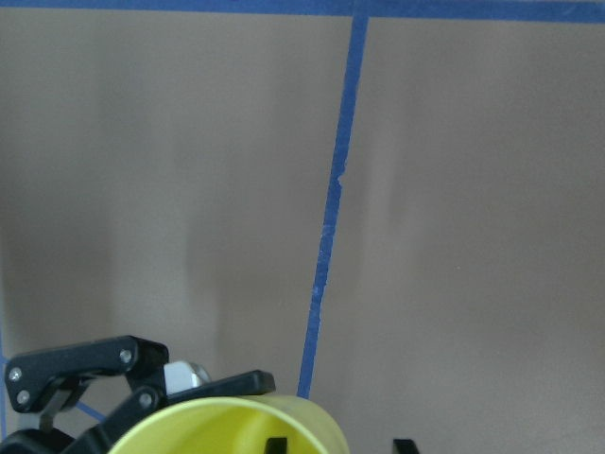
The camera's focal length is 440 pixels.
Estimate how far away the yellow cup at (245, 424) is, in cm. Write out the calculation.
Actual size ≈ 8.0 cm
Endpoints: (138, 424), (336, 424)
Apparent size = 336 − 138 = 198 px
Depth = focal length × actual size / apparent size = 440 × 8.0 / 198 = 17.8 cm
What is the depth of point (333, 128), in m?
0.28
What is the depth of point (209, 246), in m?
0.35
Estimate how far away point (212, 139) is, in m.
0.33
